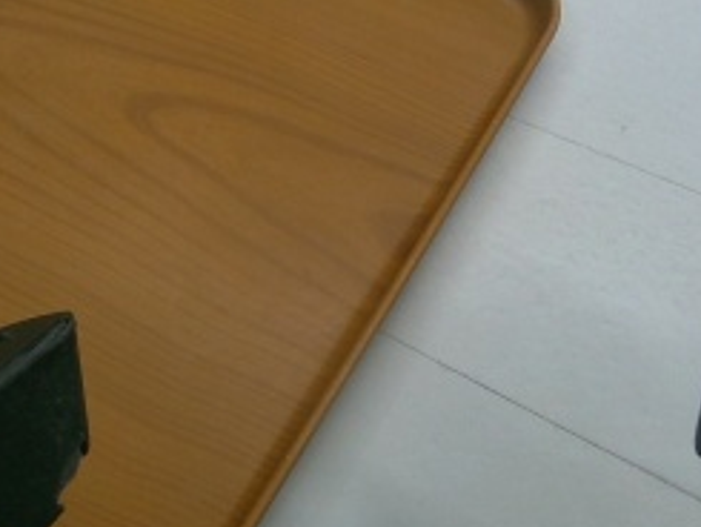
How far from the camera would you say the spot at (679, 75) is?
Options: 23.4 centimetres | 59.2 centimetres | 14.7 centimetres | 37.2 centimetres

23.4 centimetres

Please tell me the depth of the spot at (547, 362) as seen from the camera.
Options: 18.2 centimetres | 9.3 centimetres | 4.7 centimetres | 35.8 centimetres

18.2 centimetres

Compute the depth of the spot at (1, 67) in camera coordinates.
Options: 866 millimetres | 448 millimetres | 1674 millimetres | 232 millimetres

232 millimetres

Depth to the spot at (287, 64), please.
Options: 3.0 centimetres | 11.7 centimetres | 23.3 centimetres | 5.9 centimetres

23.3 centimetres

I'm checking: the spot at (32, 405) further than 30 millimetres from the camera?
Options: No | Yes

Yes

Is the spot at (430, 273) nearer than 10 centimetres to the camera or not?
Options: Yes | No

No

